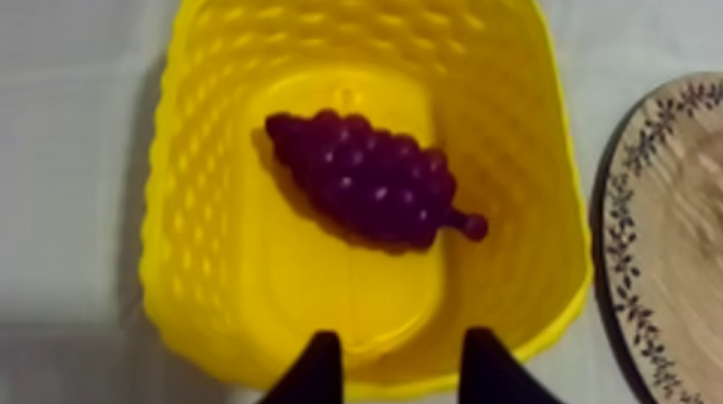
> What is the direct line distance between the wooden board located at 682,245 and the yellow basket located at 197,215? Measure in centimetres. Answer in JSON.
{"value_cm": 32.2}
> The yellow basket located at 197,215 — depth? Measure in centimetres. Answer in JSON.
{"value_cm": 29.1}
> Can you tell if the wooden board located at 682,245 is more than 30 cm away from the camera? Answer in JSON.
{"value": true}
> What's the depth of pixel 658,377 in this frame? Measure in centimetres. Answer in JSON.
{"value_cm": 32.8}
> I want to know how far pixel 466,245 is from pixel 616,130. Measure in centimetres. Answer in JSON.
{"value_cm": 15.6}
